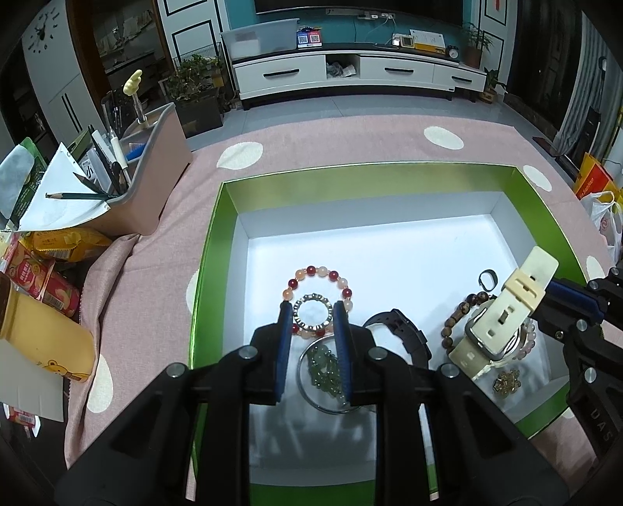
Question: What's the spatial distance between the spot at pixel x=490, y=153 and the spot at pixel x=365, y=237? Give it in centimeters.
Answer: 30.4 centimeters.

Question: how far the spot at pixel x=343, y=245 from the spot at pixel x=443, y=143
Give it in centimeters.
Answer: 26.0 centimeters.

Question: Let me know whether the spot at pixel x=192, y=325 is farther from the camera than 8.3 centimeters.
Answer: Yes.

Question: Check whether the distance from the camera to the spot at pixel x=343, y=245 is below 40 centimeters.
Answer: Yes.

Question: Does the camera see the spot at pixel x=266, y=305 from a shorter distance than the spot at pixel x=490, y=153?
Answer: Yes.

